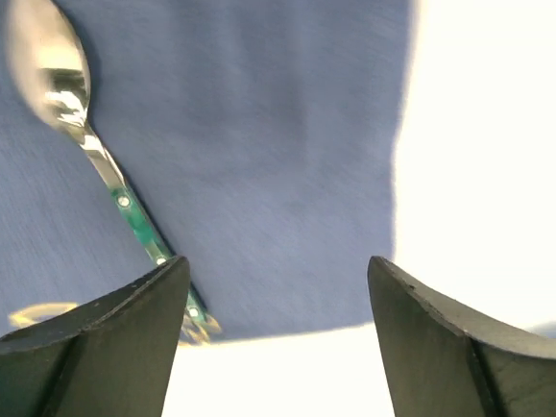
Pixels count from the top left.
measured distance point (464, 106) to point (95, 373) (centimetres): 20.7
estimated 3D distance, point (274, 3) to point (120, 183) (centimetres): 12.4
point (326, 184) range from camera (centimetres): 21.8
